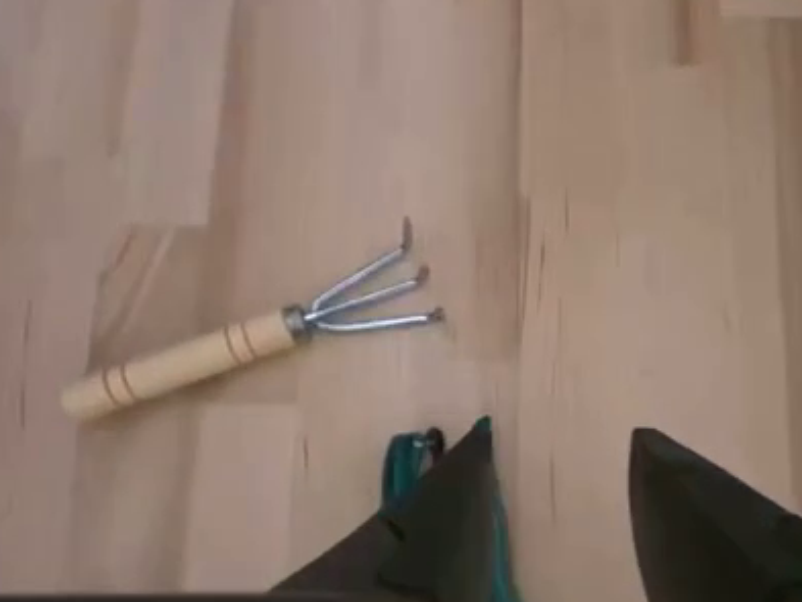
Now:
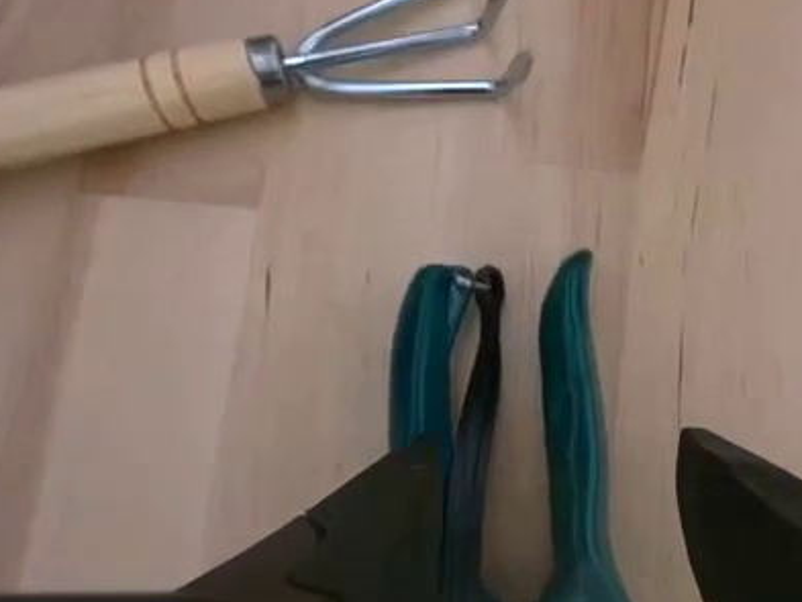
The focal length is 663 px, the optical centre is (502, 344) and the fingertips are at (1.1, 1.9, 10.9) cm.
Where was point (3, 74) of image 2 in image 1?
[138, 340]
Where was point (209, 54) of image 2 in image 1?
[262, 320]
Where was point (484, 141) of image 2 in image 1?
[426, 350]
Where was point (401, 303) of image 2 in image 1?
[384, 455]
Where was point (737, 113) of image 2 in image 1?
[575, 317]
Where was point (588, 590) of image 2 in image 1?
out of view
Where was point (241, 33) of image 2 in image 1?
[277, 304]
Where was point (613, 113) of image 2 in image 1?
[500, 326]
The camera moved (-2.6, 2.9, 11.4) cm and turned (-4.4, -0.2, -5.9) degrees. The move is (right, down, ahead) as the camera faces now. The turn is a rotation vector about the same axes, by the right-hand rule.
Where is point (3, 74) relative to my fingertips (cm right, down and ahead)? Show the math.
Same point in image 1: (138, 340)
Lens distortion: small
Corrected for the turn = (138, 340) rotated by (4.4, 0.2, 5.9) degrees = (144, 252)
Parallax in y = 252 - 74 = 178 px
Pixels from centre = 252 - 344 = -92 px
Depth = (focal length * move down - pixels from centre * move ahead) / parallax = (663 * 2.9 - (-92) * 11.4) / 178 = (1922.7 - (-1048.8)) / 178 = 2971.5 / 178 = 16.7 cm
Right of the camera: about -12.7 cm
Down from the camera: about -6.9 cm
From the fingertips = (right, down, depth) - fingertips = (-12.7, -6.9, 16.7) - (1.1, 1.9, 10.9) = (-13.8, -8.8, 5.8) cm
If I closed now, would that point be between the fingertips? no
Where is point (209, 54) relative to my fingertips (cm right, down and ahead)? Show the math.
Same point in image 1: (262, 320)
Lens distortion: small
Corrected for the turn = (262, 320) rotated by (4.4, 0.2, 5.9) degrees = (269, 244)
Parallax in y = 244 - 54 = 190 px
Pixels from centre = 244 - 344 = -100 px
Depth = (focal length * move down - pixels from centre * move ahead) / parallax = (663 * 2.9 - (-100) * 11.4) / 190 = (1922.7 - (-1140)) / 190 = 3062.7 / 190 = 16.1 cm
Right of the camera = (x - centre x) * depth / focal length = (209 - 502) * 16.1 / 663 = -7.1 cm
Down from the camera = (y - centre y) * depth / focal length = (54 - 344) * 16.1 / 663 = -7.0 cm
From the fingertips = (right, down, depth) - fingertips = (-7.1, -7.0, 16.1) - (1.1, 1.9, 10.9) = (-8.2, -8.9, 5.2) cm
If I closed now, would that point be between the fingertips? no
